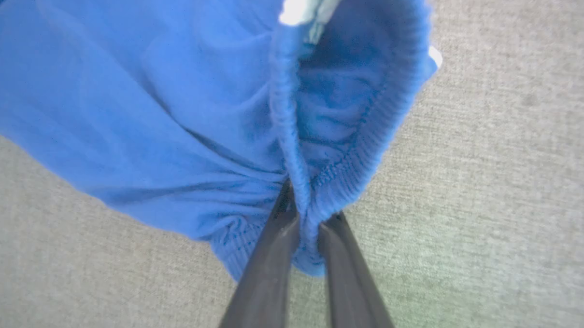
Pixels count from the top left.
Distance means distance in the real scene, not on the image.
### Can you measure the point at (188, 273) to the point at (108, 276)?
5 centimetres

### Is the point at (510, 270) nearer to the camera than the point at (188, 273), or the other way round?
the point at (510, 270)

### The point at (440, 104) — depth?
10 centimetres

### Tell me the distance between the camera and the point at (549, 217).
8 centimetres

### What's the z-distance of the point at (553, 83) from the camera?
9 centimetres

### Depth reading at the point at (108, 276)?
12 centimetres

